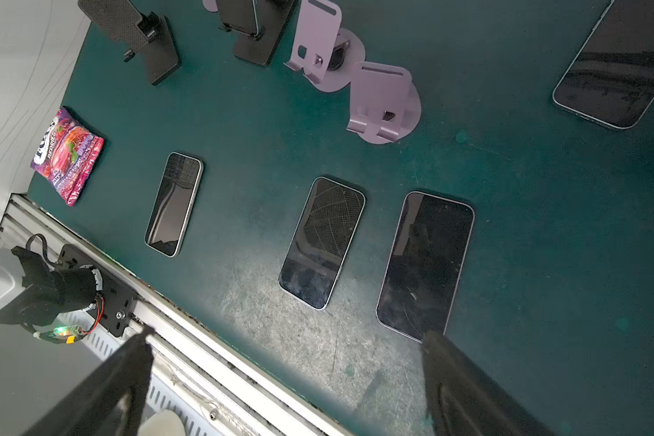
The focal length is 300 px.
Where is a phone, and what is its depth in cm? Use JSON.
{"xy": [334, 205], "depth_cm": 37.9}
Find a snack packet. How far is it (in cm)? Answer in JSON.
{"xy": [69, 149], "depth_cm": 55.6}
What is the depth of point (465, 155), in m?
0.336
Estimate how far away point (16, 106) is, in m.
0.608
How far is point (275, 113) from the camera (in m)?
0.437
